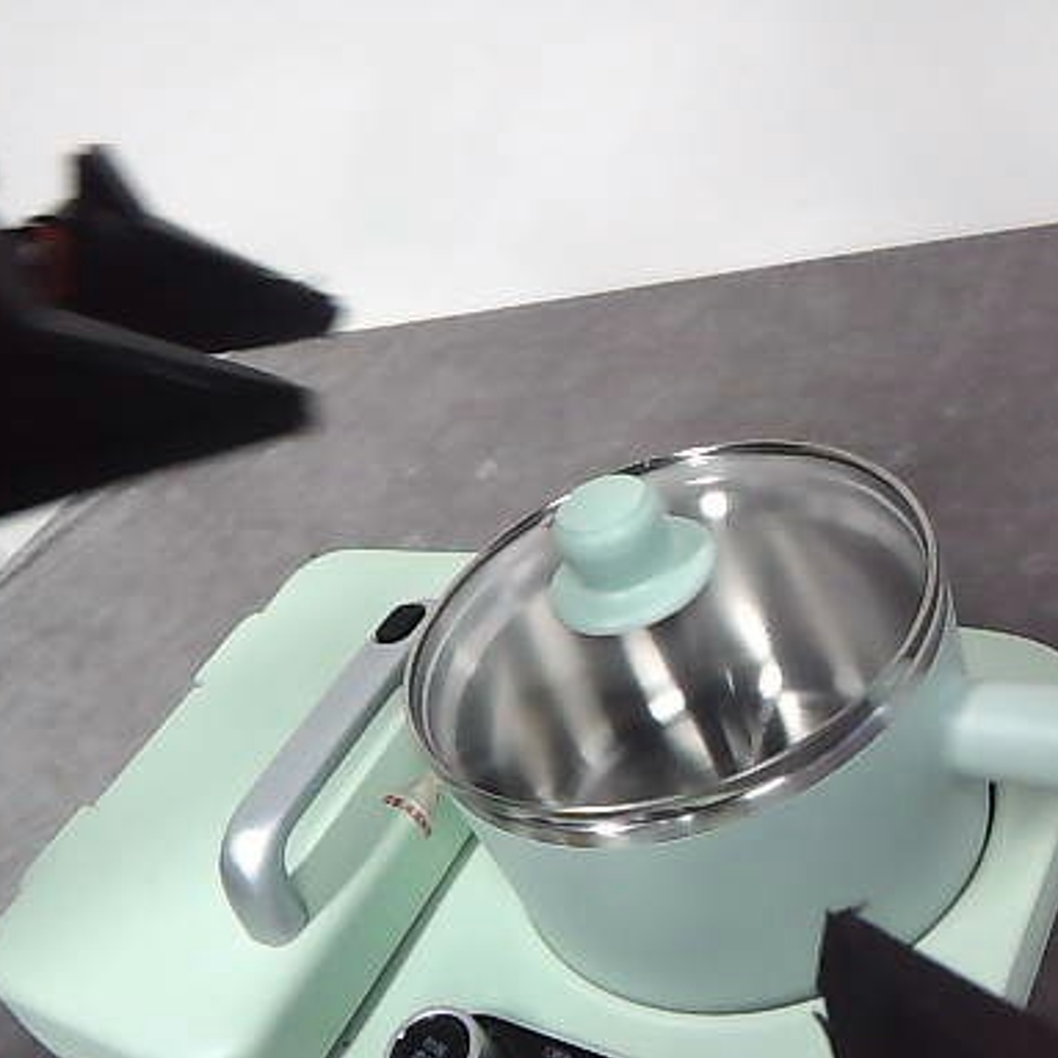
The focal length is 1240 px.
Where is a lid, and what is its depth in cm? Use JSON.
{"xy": [686, 636], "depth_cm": 33.7}
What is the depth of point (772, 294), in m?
0.772
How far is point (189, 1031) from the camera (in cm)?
40.9
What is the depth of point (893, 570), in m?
0.336
